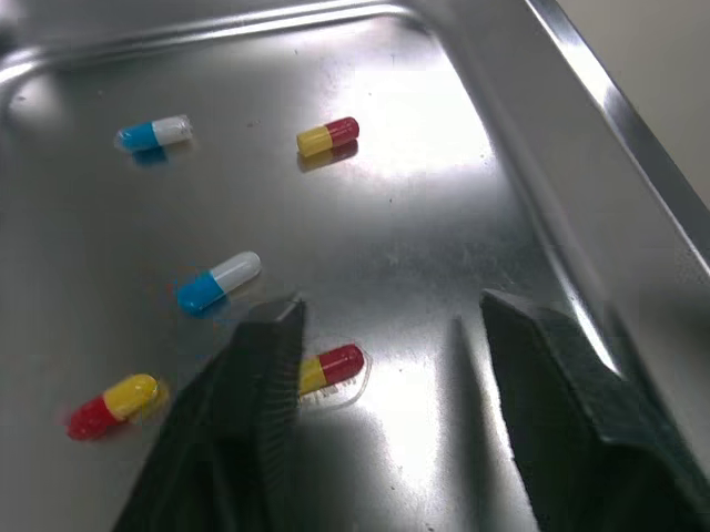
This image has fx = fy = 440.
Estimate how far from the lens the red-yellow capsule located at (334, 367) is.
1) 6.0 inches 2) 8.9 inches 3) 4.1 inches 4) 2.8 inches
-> 3
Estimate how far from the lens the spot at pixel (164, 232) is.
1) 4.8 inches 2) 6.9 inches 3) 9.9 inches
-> 1
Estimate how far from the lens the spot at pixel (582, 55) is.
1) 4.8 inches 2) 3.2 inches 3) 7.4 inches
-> 1
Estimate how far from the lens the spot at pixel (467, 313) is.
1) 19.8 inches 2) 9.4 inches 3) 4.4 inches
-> 3
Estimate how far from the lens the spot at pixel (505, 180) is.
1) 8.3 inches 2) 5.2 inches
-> 2
